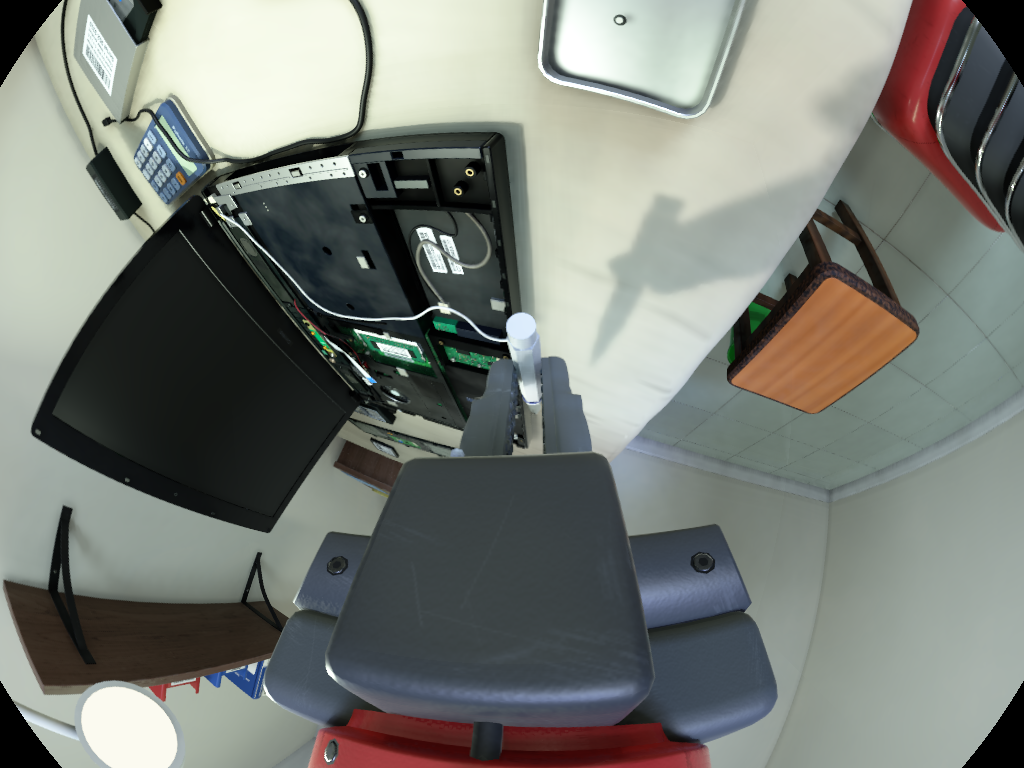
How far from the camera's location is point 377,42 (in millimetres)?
99

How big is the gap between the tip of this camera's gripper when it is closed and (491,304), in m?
0.089

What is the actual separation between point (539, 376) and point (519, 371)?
0.056ft

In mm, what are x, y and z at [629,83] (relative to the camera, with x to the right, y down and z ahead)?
(44, -112, 95)

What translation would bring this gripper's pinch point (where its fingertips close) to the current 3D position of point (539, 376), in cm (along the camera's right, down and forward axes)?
(0.5, 0.1, 0.0)

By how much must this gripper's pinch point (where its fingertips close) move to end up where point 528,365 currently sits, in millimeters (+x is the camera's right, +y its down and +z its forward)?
(-1, -3, -23)

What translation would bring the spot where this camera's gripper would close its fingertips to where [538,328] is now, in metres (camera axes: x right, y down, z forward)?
(0.011, -0.036, 0.089)

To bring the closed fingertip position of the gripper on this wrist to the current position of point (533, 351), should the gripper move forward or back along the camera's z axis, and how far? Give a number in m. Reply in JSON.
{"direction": "back", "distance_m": 0.035}

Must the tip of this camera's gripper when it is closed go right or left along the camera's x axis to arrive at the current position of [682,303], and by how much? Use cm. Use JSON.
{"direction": "right", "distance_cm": 9.1}

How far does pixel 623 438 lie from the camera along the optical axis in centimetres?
37.7

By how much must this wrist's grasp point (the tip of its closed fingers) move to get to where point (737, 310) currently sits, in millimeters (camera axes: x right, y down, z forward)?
(124, -38, 8)

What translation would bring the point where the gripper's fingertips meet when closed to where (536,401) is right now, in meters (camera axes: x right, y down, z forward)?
(0.006, 0.015, 0.033)

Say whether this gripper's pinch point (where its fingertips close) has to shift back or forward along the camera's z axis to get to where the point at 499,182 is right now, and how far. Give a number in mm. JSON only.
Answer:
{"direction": "back", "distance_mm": 24}

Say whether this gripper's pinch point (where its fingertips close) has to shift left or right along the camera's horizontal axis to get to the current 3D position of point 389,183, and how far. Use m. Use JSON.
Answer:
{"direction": "left", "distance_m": 0.070}

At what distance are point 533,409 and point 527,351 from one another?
10.0 cm

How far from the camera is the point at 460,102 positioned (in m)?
0.124

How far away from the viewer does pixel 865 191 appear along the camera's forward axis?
19.01 inches

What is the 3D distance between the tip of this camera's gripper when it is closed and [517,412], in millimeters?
198

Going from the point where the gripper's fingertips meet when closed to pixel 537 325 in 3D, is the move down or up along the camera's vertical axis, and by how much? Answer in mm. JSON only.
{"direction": "up", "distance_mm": 37}
